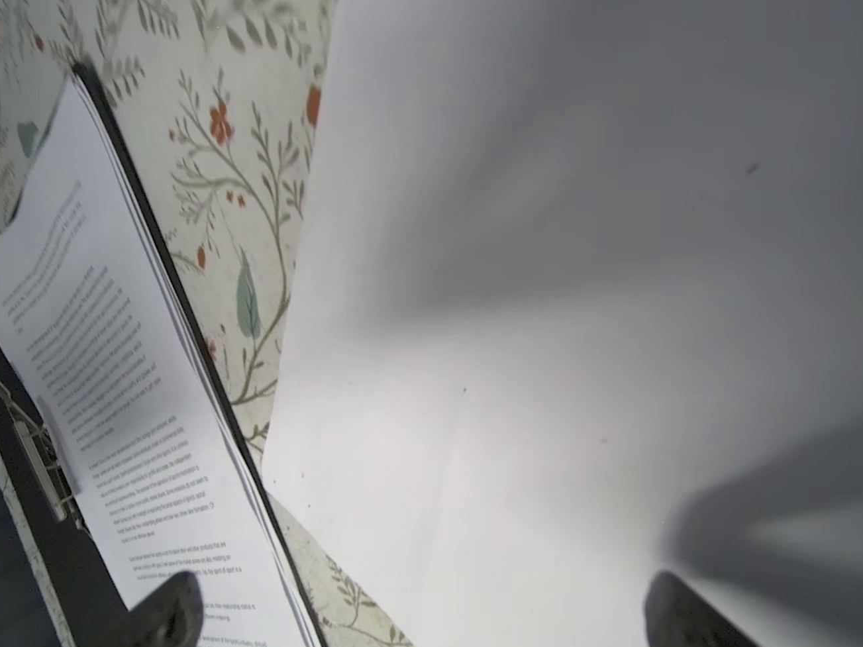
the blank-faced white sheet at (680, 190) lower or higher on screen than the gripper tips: higher
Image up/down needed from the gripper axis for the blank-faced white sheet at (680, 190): up
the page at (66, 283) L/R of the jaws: left
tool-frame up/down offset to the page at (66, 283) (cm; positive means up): +0.2
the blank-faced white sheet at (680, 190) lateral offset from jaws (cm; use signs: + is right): +5.0
